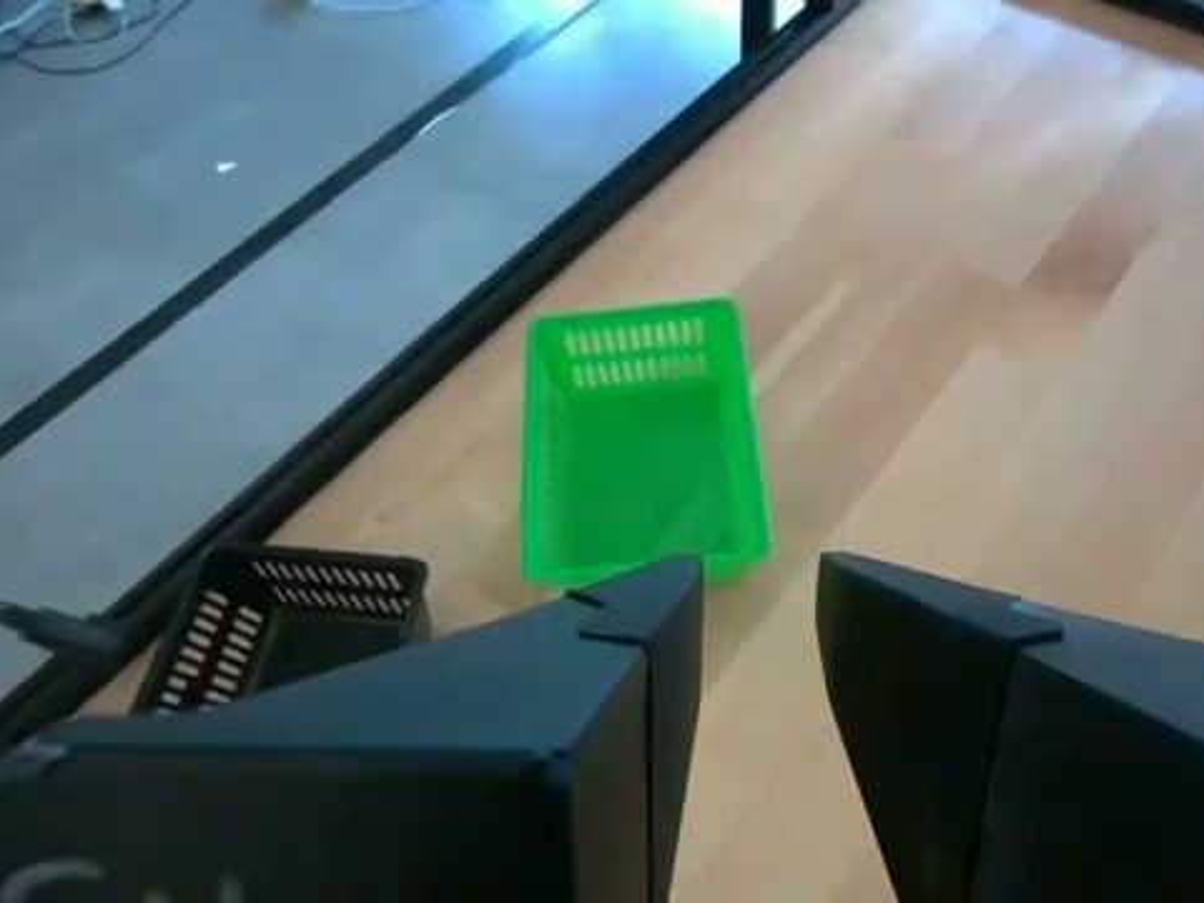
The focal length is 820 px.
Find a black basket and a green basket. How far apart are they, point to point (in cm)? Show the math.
Black basket: pixel (292, 613), depth ≈ 40.3 cm
Green basket: pixel (643, 465), depth ≈ 44.1 cm
Difference across the image ≈ 18.8 cm
Depth difference = 44.1 - 40.3 = 3.8 cm
Distance = √(difference across the image² + depth difference²) = √(18.8² + 3.8²) = 19.2 cm
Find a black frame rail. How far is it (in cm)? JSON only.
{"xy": [81, 668], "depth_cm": 38.3}
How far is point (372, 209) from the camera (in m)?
1.785
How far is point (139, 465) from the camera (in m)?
1.448
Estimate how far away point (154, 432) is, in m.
1.485
